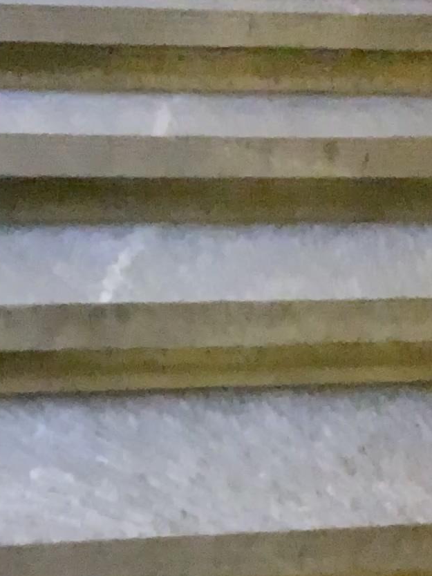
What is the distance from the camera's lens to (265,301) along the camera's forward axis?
1521 millimetres

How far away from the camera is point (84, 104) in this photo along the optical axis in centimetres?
186

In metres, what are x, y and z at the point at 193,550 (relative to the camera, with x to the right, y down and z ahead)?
(-0.03, 0.30, 1.25)

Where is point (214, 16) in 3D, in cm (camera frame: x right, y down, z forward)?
(0, -49, 203)

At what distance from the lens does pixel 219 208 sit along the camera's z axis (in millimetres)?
1803

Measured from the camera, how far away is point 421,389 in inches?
63.7

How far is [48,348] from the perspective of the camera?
1.51 metres

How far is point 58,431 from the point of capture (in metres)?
1.43

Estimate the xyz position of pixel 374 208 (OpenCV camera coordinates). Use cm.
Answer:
(26, -13, 186)

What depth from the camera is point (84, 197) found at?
180 cm

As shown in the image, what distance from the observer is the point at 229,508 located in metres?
1.28

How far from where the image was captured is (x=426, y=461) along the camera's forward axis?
142 centimetres
